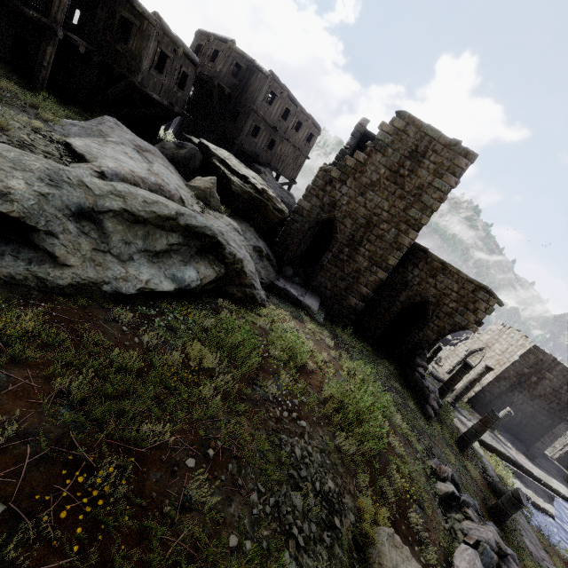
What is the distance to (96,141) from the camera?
359 inches

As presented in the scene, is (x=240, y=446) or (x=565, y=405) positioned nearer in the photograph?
(x=240, y=446)

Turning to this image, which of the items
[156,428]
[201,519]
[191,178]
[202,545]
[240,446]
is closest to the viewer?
[202,545]

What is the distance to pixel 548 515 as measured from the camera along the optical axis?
1546 cm

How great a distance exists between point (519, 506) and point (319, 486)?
1046cm

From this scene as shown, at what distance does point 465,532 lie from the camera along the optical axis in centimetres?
775

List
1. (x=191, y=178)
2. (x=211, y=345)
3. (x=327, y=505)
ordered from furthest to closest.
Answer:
(x=191, y=178), (x=211, y=345), (x=327, y=505)

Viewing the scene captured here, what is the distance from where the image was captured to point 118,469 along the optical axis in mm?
3164

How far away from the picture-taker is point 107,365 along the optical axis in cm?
415

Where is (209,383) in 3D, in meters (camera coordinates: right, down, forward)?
(-1.40, 1.88, 5.35)

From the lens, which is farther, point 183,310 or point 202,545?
point 183,310

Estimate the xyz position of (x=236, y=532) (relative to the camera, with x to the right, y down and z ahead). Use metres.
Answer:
(-0.59, 3.07, 3.50)

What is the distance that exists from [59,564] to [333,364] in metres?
8.66

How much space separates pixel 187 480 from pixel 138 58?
1745cm

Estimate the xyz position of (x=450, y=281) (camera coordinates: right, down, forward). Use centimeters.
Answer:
(905, -12, 1545)

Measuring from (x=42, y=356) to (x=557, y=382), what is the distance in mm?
31276

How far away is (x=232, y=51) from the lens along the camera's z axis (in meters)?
20.9

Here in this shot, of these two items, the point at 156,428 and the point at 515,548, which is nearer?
the point at 156,428

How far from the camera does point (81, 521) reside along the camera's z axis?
2615 mm

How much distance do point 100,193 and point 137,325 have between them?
3.07 m

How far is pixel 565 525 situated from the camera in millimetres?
15578

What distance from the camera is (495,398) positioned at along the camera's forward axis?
2317 centimetres

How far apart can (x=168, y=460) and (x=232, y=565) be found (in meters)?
1.35
